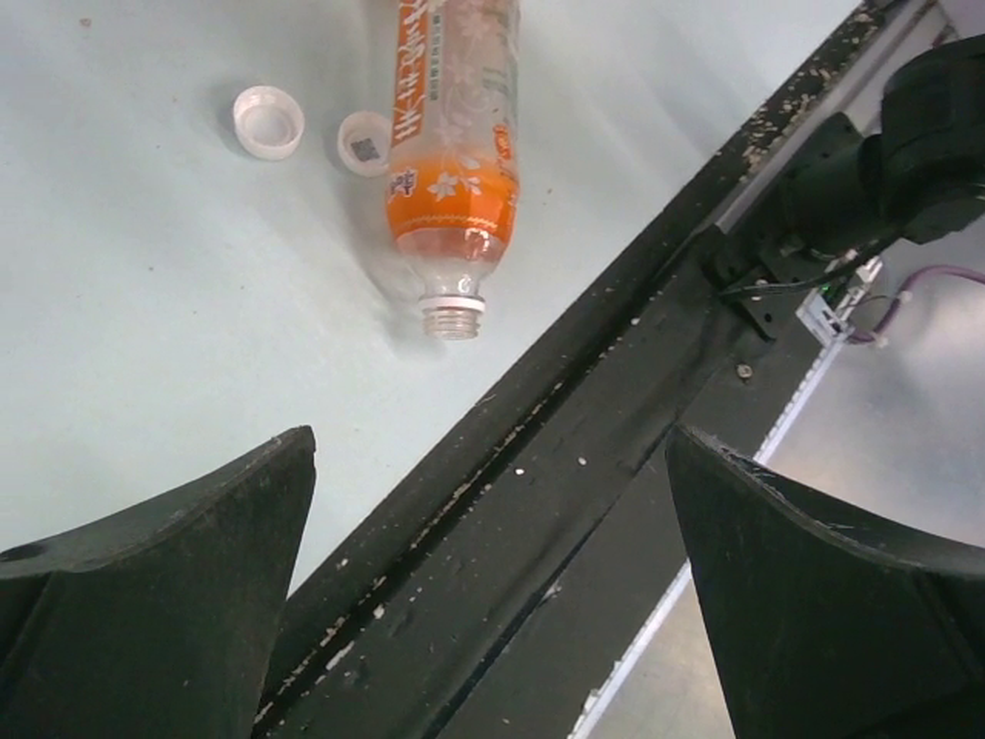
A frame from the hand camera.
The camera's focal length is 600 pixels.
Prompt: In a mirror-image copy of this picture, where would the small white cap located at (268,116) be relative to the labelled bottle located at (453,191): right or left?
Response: Right.

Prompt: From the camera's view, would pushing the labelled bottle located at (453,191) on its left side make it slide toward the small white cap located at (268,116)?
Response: No.

